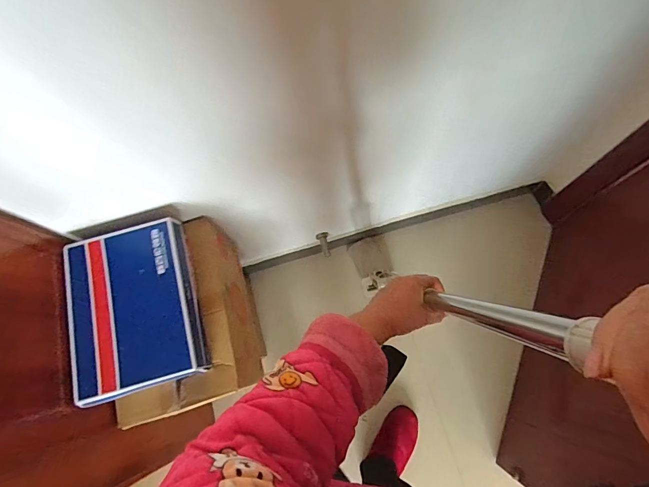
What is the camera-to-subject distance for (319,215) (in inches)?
43.44

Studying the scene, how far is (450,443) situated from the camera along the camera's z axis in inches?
43.98

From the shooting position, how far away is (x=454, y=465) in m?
1.093

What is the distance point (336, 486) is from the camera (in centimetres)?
47.7

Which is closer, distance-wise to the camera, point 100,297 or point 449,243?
point 100,297

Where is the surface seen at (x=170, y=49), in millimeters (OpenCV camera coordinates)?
(-314, -395, 752)

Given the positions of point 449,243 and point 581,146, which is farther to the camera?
point 449,243

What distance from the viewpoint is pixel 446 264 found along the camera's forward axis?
1495 mm

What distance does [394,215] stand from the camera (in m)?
1.253

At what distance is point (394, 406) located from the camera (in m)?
1.196

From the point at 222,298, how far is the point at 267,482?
0.582 metres

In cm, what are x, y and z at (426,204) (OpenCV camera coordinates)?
(35.3, -13.5, 128.0)

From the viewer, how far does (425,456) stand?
3.702 ft

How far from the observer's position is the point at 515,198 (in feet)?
4.343

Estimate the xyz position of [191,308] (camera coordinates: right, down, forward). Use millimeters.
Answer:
(-260, 127, 721)

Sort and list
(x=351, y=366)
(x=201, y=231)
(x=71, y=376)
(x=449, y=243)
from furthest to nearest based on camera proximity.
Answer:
1. (x=449, y=243)
2. (x=201, y=231)
3. (x=71, y=376)
4. (x=351, y=366)

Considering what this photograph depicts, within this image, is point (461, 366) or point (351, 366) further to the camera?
point (461, 366)

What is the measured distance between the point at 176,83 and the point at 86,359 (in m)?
0.588

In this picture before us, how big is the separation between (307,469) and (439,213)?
3.960 ft

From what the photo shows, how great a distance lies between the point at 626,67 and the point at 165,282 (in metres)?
1.142

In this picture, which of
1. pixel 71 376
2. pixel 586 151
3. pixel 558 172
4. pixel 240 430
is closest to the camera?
pixel 240 430

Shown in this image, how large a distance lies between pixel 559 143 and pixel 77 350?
4.412 feet

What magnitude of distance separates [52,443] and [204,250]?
0.443 meters
